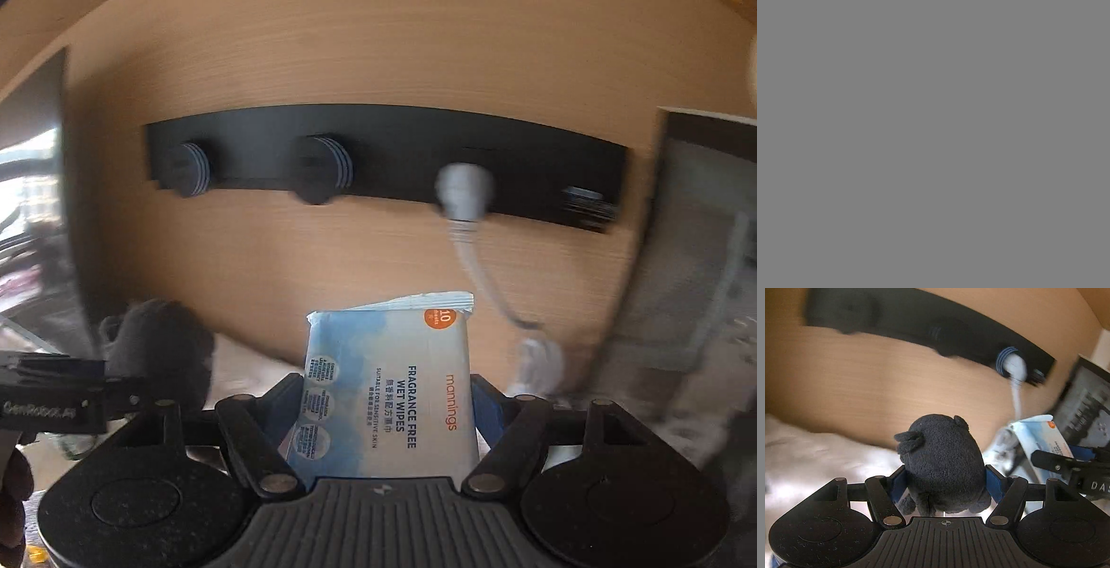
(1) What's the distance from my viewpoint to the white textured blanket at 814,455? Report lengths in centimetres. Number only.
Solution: 26.3
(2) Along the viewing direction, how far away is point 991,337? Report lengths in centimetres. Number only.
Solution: 26.8
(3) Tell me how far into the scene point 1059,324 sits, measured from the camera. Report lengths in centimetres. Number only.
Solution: 28.1
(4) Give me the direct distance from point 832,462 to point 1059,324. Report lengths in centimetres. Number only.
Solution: 54.1
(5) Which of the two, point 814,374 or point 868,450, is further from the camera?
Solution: point 868,450
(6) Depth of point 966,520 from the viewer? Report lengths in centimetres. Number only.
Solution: 6.3
